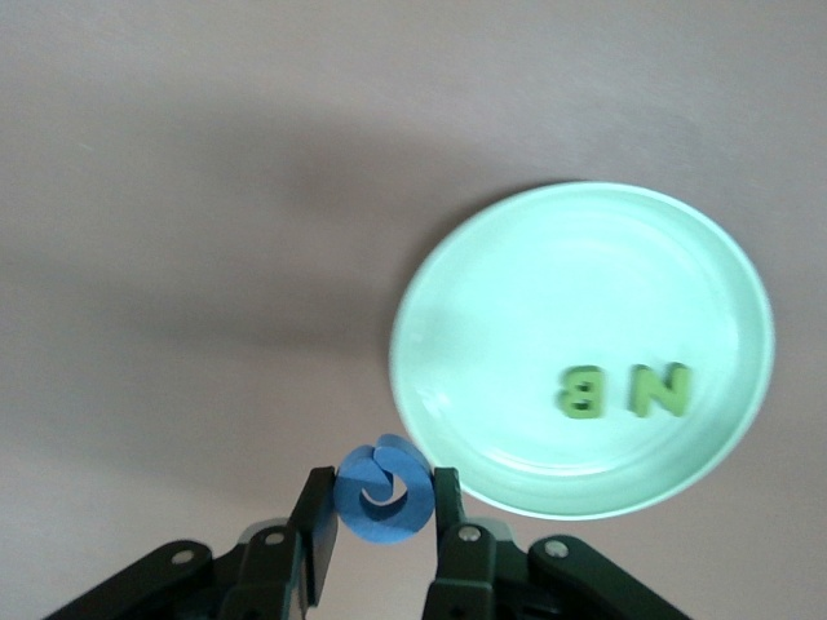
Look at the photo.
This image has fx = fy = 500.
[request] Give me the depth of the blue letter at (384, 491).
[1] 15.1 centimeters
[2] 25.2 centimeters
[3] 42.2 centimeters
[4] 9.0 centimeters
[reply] 1
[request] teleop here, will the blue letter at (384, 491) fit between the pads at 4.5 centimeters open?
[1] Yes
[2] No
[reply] 1
